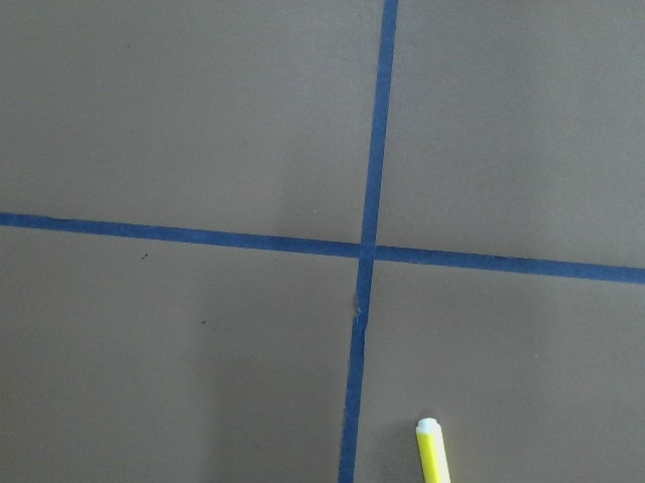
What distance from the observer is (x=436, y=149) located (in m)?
0.322

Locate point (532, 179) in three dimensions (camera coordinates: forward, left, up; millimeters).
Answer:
(314, -141, 41)

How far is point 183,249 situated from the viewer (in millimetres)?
334

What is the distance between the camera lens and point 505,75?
32.2 cm

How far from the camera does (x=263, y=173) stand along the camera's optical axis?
33.3 cm

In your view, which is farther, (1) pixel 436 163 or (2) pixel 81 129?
(2) pixel 81 129

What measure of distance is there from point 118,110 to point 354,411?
0.277 m

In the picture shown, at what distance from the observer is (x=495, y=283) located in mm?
310

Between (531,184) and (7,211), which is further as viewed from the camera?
(7,211)

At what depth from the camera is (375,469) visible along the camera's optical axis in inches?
12.12

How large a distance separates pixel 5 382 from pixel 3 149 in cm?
17.6

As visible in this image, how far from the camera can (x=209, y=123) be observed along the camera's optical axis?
1.118 ft

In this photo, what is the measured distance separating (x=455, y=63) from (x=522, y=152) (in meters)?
0.078

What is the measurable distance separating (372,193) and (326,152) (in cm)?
4.4

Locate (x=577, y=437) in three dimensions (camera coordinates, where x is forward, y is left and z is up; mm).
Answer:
(297, -162, -126)

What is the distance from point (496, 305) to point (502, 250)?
37mm

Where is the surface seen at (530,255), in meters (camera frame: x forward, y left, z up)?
(0.310, -0.137, -0.010)

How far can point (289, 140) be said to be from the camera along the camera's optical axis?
13.13 inches

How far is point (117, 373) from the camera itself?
33.1cm

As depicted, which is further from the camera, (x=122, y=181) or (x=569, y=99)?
(x=122, y=181)
